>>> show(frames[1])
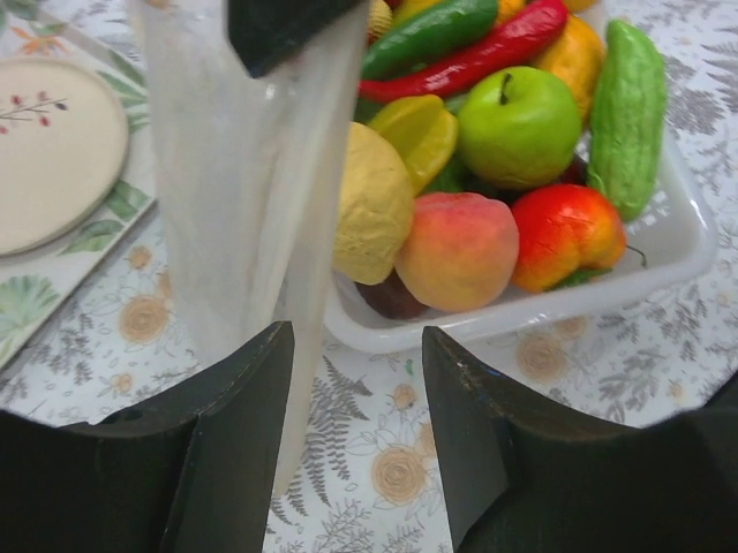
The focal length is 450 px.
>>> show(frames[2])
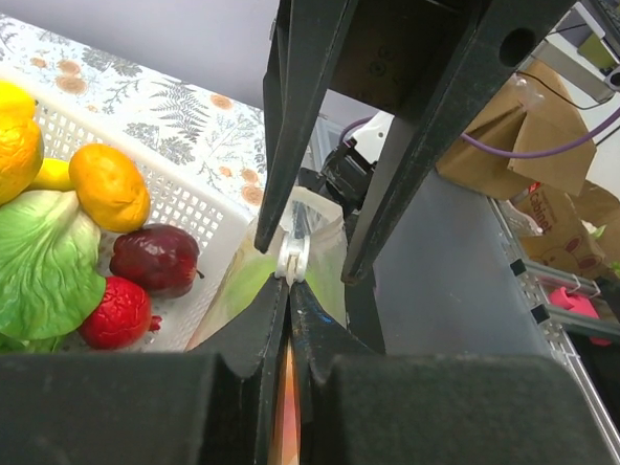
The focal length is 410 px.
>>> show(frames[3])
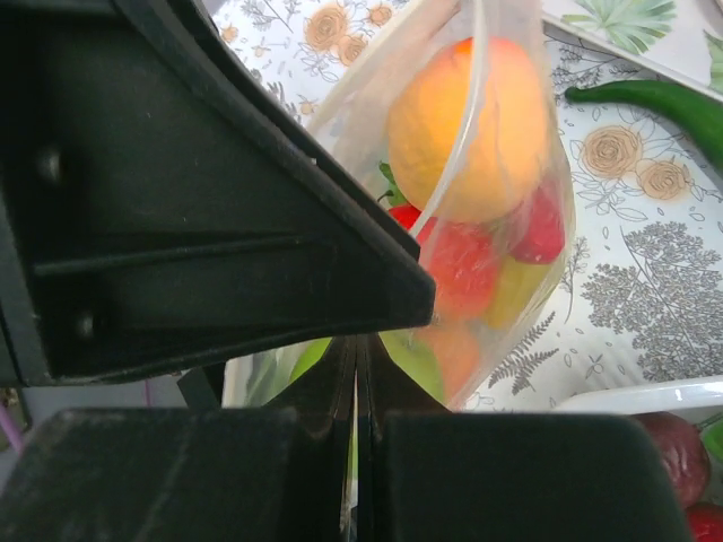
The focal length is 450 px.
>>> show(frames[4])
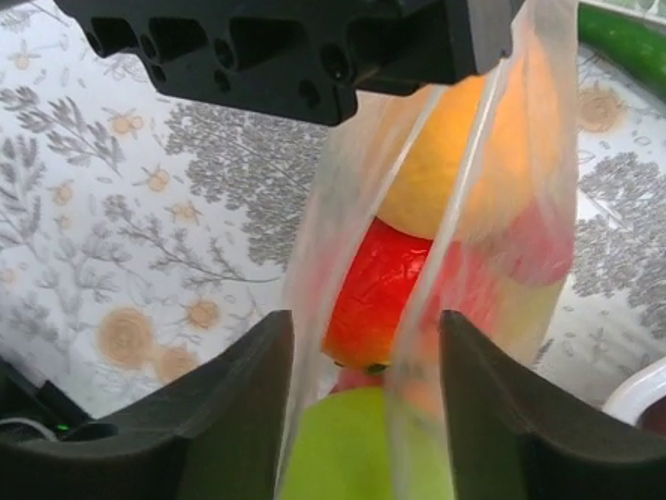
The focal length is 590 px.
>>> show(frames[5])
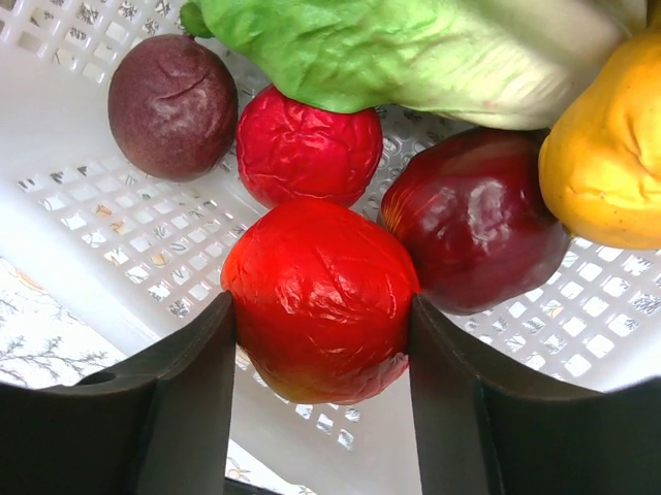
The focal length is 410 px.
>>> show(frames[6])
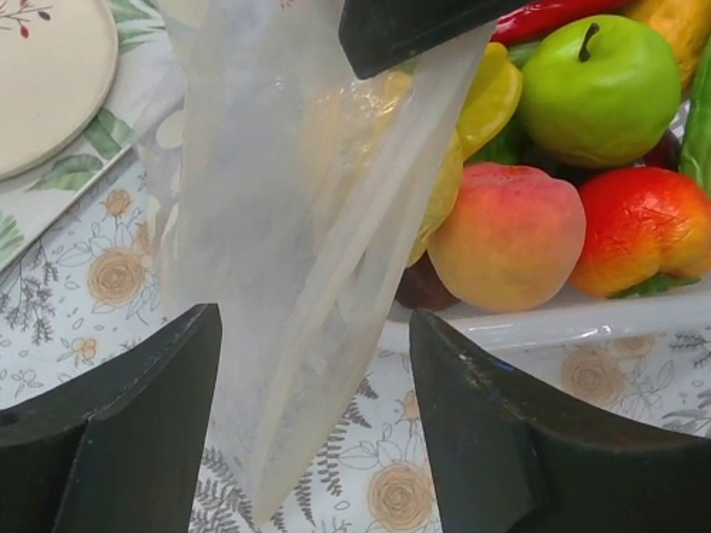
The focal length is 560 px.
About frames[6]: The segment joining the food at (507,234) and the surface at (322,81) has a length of 0.140 m.
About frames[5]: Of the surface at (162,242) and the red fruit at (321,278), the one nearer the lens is the red fruit at (321,278).
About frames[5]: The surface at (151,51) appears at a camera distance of 0.170 m.
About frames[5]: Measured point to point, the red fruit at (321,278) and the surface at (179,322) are 0.066 m apart.
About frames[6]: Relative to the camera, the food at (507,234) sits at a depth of 0.256 m.
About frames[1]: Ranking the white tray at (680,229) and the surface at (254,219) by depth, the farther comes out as the white tray at (680,229).
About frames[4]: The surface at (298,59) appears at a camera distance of 0.073 m.
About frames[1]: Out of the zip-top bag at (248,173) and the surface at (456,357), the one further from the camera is the zip-top bag at (248,173).
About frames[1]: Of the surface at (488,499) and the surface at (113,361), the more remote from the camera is the surface at (113,361).
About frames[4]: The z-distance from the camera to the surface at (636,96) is 0.342 m.
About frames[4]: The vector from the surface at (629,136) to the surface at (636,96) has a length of 0.025 m.
